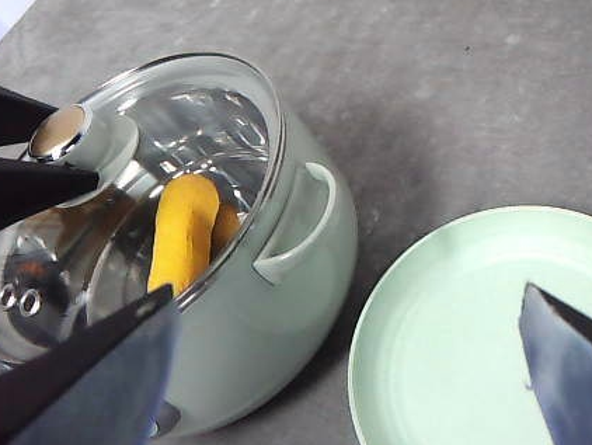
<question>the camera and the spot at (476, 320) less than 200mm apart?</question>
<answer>No</answer>
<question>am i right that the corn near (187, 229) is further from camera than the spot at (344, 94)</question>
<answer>No</answer>
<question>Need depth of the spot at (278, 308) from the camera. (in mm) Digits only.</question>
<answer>378</answer>
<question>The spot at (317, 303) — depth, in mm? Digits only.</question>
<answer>399</answer>
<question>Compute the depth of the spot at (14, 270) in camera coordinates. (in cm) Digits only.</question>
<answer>45.0</answer>
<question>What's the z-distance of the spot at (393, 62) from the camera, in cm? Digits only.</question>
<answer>57.7</answer>
